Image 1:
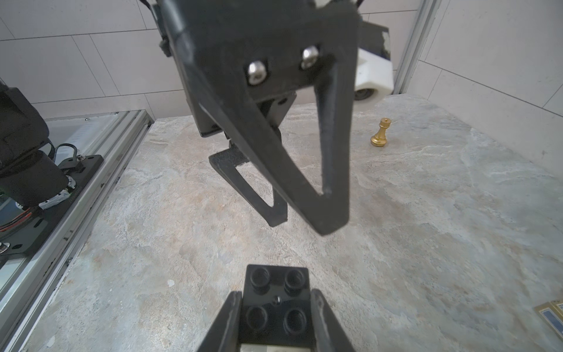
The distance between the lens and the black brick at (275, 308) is 3.3 in.
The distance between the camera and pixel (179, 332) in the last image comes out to 7.6 in.
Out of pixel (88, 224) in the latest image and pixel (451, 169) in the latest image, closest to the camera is pixel (88, 224) in the latest image.
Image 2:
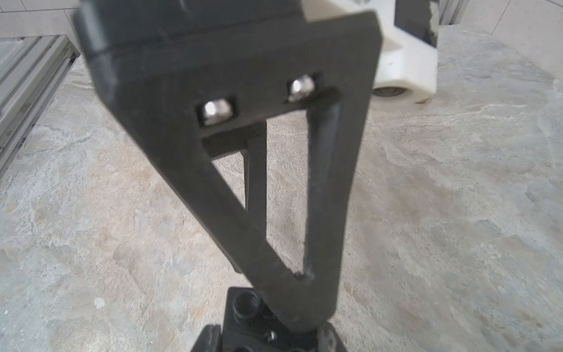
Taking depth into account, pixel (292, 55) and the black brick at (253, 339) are 2.9 in apart.
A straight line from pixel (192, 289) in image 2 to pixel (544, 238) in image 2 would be 11.9 in long.
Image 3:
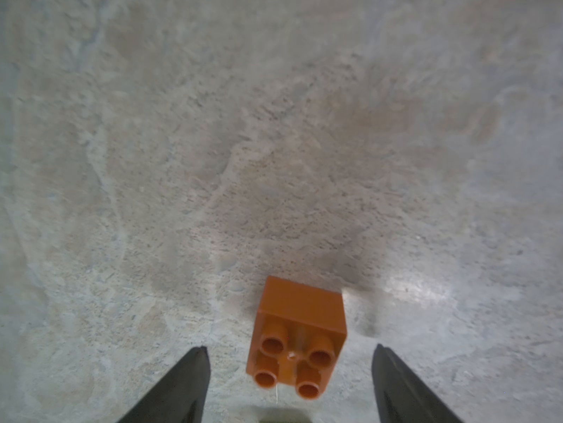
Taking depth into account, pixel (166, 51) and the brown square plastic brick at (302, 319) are 3.4 in apart.
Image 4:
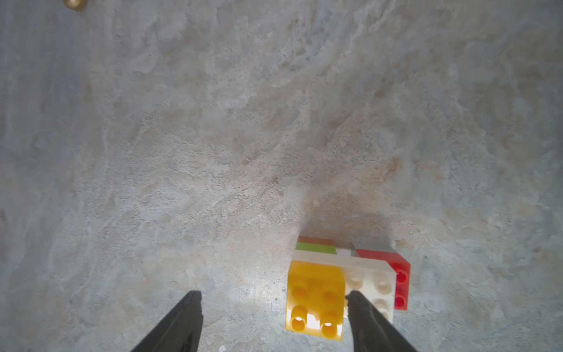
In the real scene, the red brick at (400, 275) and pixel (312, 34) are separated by 7.8 in, point to point.
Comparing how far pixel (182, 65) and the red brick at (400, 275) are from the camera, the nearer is the red brick at (400, 275).
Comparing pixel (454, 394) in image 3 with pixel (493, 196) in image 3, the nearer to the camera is pixel (493, 196) in image 3.
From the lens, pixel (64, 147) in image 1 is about 15.4 in away.
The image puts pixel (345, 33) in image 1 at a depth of 2.5 in.
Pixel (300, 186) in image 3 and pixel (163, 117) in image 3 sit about 1.9 in from each other.
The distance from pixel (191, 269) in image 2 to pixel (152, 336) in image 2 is 2.0 in.
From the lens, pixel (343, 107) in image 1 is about 2.8 in away.
